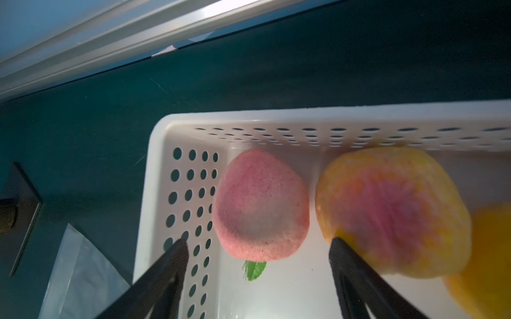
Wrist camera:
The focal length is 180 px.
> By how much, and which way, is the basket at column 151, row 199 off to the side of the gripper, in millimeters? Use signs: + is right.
-69
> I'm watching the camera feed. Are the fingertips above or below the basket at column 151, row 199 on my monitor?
below
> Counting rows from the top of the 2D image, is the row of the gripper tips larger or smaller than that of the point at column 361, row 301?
smaller
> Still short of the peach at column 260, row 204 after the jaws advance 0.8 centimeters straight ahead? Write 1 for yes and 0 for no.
1
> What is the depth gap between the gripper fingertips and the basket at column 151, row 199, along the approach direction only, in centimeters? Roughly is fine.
3
